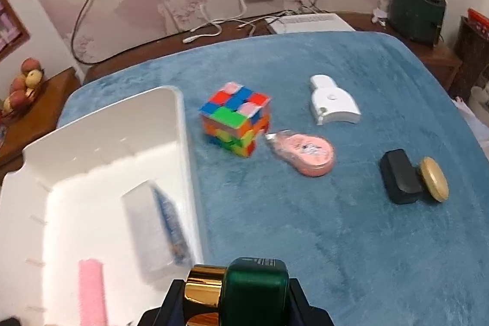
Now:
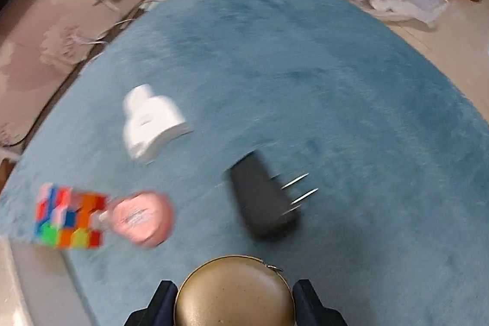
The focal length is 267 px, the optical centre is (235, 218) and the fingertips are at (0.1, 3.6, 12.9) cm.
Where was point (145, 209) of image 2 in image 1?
[320, 147]
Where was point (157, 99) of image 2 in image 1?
[342, 90]
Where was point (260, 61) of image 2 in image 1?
[404, 110]
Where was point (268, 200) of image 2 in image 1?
[409, 177]
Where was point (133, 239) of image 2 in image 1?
[297, 162]
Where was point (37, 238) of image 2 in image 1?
[209, 115]
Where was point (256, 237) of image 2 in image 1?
[390, 199]
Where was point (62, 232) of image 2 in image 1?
[246, 123]
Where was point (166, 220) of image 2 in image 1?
[330, 163]
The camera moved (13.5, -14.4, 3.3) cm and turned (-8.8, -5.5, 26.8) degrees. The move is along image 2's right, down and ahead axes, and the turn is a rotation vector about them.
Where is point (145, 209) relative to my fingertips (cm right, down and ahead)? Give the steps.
Same point in image 1: (320, 147)
Lens distortion: small
Corrected for the turn = (320, 147) rotated by (8.8, 5.5, -26.8) degrees = (299, 58)
Parallax in x = 299 - 145 = 154 px
Pixels from centre = 299 - 235 = 64 px
Depth = (focal length * move right - pixels from centre * move ahead) / parallax = (267 * 13.5 - 64 * 3.3) / 154 = (3604.5 - 211.2) / 154 = 3393.3 / 154 = 22.0 cm
Right of the camera: about -7.8 cm
Down from the camera: about -0.7 cm
Offset = (right, down, depth) - fingertips = (-7.8, -0.7, 22.0) - (0.1, 3.6, 12.9) = (-7.9, -4.3, 9.1) cm
Between the fingers? no
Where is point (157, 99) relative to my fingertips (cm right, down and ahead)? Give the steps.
Same point in image 1: (342, 90)
Lens distortion: too large to triangulate
Depth by eye: about 21.8 cm
Right of the camera: about -7.1 cm
Down from the camera: about -10.8 cm
Offset = (right, down, depth) - fingertips = (-7.1, -10.8, 21.8) - (0.1, 3.6, 12.9) = (-7.2, -14.4, 8.9) cm
Between the fingers? no
